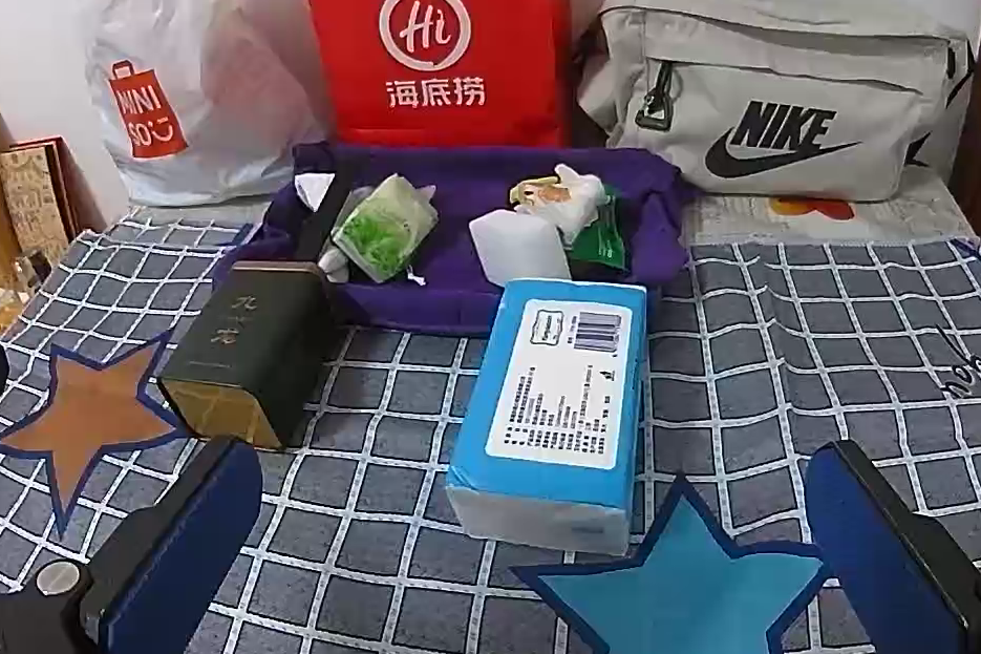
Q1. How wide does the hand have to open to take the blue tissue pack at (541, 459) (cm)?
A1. Somewhere near 8.7 cm.

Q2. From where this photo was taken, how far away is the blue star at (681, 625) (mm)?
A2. It's about 272 mm away.

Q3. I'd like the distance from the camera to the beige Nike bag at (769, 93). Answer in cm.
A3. About 52.0 cm.

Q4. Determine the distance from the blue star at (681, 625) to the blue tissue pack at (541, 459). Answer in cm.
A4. approx 11.0 cm

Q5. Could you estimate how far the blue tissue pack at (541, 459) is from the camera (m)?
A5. Depth: 0.301 m.

